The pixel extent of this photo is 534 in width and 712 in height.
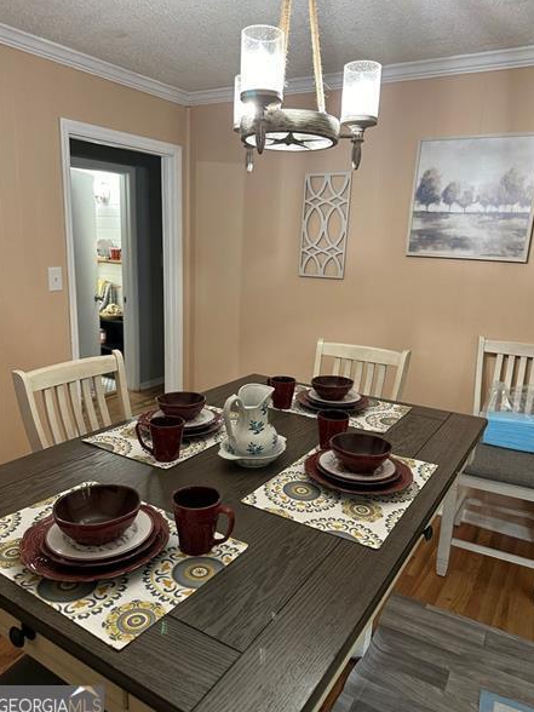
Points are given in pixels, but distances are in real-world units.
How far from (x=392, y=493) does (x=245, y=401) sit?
0.45 metres

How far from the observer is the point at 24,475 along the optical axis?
1.23 meters

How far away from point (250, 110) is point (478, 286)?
5.49 ft

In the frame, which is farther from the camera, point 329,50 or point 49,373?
point 329,50

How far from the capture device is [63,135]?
99.9 inches

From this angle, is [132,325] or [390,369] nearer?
[390,369]

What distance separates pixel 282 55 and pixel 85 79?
6.13 feet

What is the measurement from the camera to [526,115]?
230cm

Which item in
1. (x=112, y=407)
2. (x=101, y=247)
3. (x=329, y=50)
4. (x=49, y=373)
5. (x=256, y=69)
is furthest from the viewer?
(x=101, y=247)

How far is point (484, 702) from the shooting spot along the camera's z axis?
3.66ft

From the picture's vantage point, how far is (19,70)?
2.31 m

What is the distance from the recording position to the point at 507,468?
2.03 m

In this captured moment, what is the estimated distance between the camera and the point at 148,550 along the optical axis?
90cm

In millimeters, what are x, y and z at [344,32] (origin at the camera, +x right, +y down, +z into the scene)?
(328, -1370, 2104)

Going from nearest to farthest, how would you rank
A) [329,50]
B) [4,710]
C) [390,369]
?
1. [4,710]
2. [329,50]
3. [390,369]

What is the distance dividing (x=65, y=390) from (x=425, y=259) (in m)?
1.89

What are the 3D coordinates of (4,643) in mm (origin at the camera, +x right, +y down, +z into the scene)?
(-893, 978, 1682)

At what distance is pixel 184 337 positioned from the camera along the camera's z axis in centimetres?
355

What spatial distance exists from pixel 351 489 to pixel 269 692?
1.85ft

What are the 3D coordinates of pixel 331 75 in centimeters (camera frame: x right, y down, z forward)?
(35, -151, 268)

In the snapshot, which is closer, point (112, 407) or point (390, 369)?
point (390, 369)

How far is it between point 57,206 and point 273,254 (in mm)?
1258

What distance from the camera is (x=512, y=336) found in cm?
248
